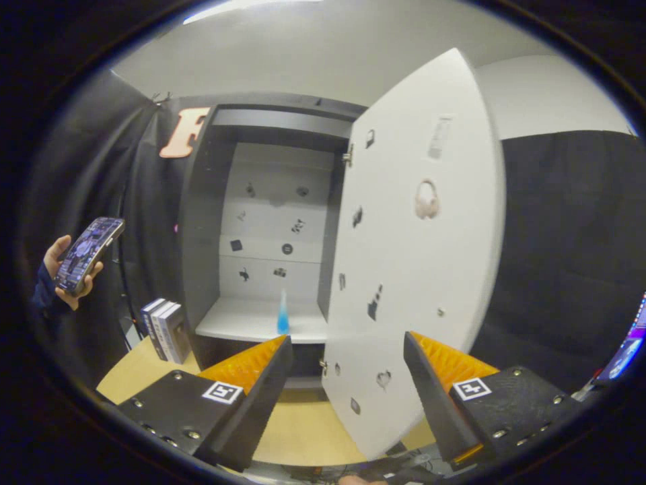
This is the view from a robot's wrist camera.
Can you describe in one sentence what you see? A dark cabinet with a white interior and its white, sticker-covered door swung open stands behind a light wooden table, with books and a hand holding a phone off to the left.
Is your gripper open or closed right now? It is open.
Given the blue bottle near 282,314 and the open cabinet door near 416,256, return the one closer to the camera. The open cabinet door
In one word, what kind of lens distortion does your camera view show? Fisheye
